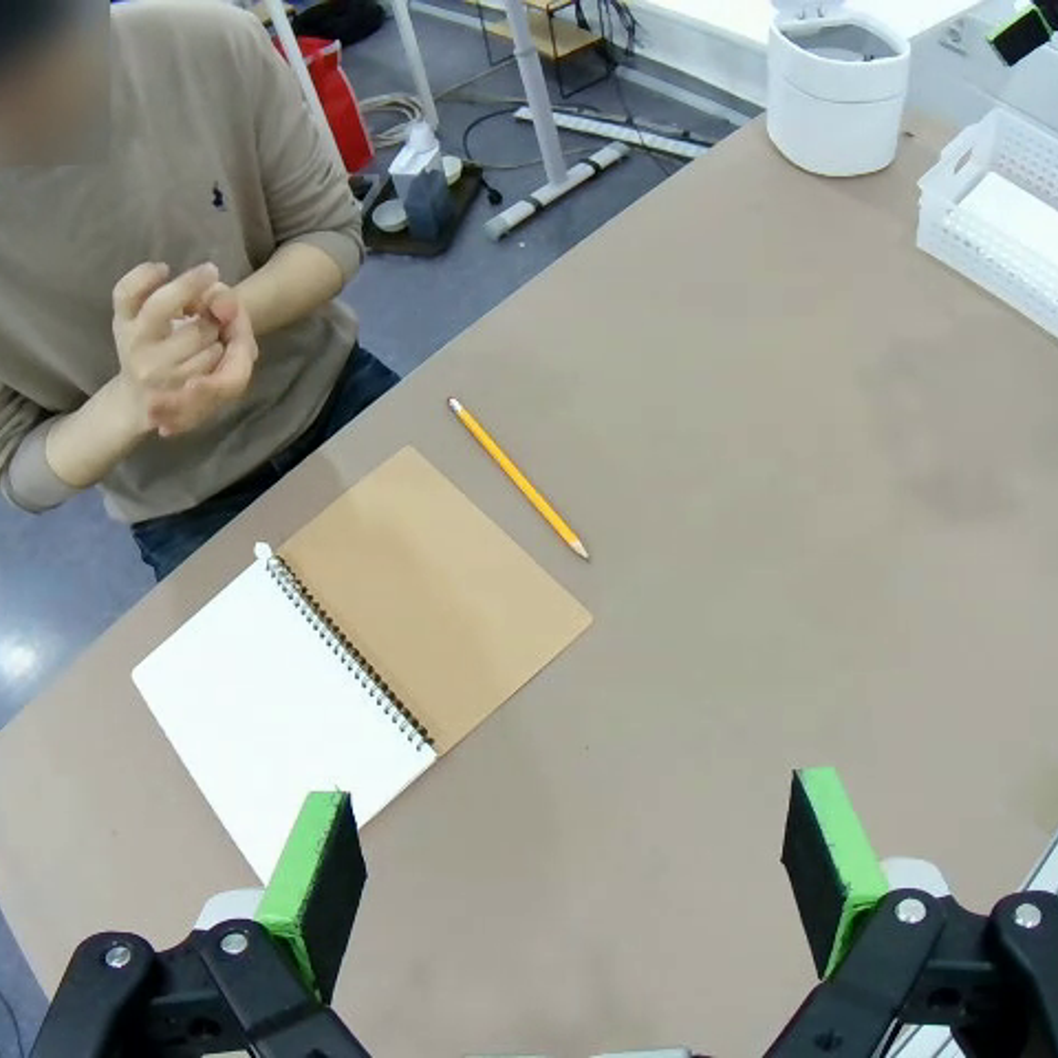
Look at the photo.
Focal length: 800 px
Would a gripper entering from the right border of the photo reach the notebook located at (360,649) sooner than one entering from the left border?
No.
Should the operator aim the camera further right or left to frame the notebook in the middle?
Left.
